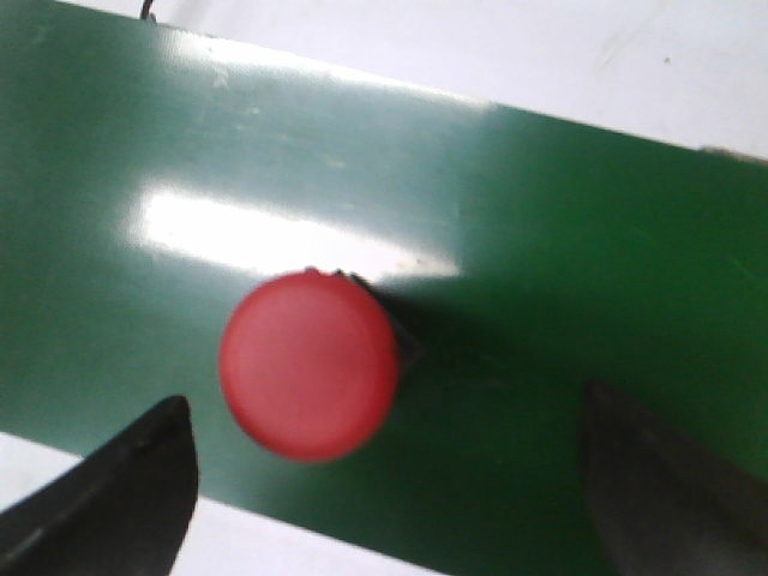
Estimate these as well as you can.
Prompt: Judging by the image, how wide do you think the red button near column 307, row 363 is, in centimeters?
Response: about 4 cm

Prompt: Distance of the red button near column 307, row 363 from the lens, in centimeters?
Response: about 12 cm

